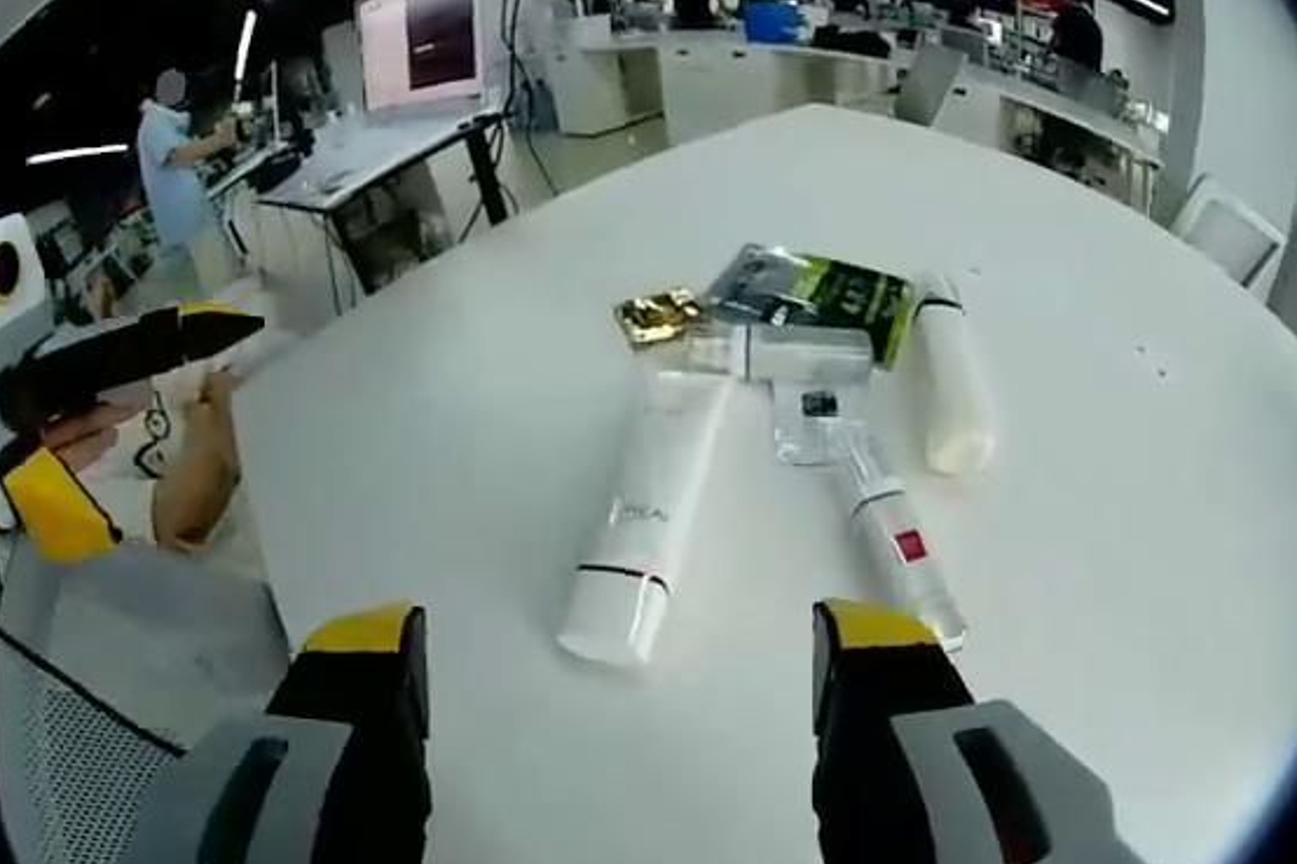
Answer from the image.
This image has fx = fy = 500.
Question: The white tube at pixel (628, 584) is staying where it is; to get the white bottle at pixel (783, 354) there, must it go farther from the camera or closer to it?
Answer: closer

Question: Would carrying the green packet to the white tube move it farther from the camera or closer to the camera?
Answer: closer

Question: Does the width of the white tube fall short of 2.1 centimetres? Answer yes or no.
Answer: no

